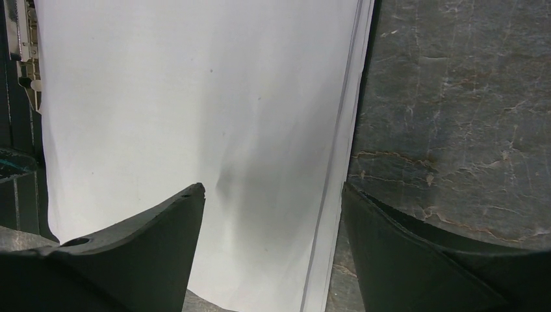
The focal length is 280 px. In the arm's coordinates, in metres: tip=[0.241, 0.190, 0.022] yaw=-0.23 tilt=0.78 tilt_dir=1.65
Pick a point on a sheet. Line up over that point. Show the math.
Sheet: at (199, 93)
Going straight down, the gripper lands at: (279, 182)
Error right in the picture ≈ -0.049 m
Error up in the picture ≈ 0.052 m
Picture right, in the arm's axes = (cos(yaw), sin(yaw)) = (cos(-0.23), sin(-0.23)) = (0.974, -0.228)
Picture up, in the arm's axes = (-sin(yaw), cos(yaw)) = (0.228, 0.974)
Move = error right × picture right + error up × picture up = -0.049 × (0.974, -0.228) + 0.052 × (0.228, 0.974) = (-0.036, 0.062) m
New position = tip + move = (0.241, 0.190) + (-0.036, 0.062) = (0.205, 0.252) m
Length of the move = √((-0.036)² + 0.062²) = 0.072 m
Already lined up (within 0.02 m)? 0.072 ≥ 0.02, so no
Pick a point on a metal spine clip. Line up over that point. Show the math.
Metal spine clip: at (21, 21)
Going straight down, the gripper lands at: (279, 182)
Error right in the picture ≈ -0.180 m
Error up in the picture ≈ 0.104 m
Picture right, in the arm's axes = (cos(yaw), sin(yaw)) = (cos(-0.23), sin(-0.23)) = (0.974, -0.228)
Picture up, in the arm's axes = (-sin(yaw), cos(yaw)) = (0.228, 0.974)
Move = error right × picture right + error up × picture up = -0.180 × (0.974, -0.228) + 0.104 × (0.228, 0.974) = (-0.152, 0.142) m
New position = tip + move = (0.241, 0.190) + (-0.152, 0.142) = (0.089, 0.332) m
Length of the move = √((-0.152)² + 0.142²) = 0.208 m
Already lined up (within 0.02 m)? 0.208 ≥ 0.02, so no
